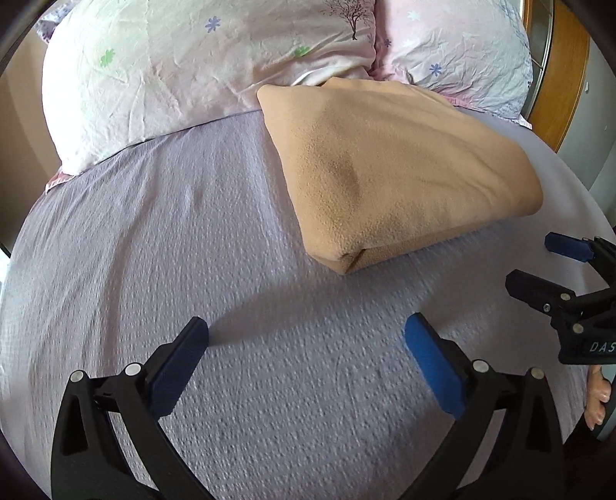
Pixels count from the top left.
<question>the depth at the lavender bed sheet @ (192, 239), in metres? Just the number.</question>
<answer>0.149</answer>
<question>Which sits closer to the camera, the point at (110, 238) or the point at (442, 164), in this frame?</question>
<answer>point at (442, 164)</answer>
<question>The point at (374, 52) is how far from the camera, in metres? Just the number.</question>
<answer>0.272</answer>
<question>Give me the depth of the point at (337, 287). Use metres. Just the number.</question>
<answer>0.129</answer>
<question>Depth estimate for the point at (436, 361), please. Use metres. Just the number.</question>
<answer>0.075</answer>
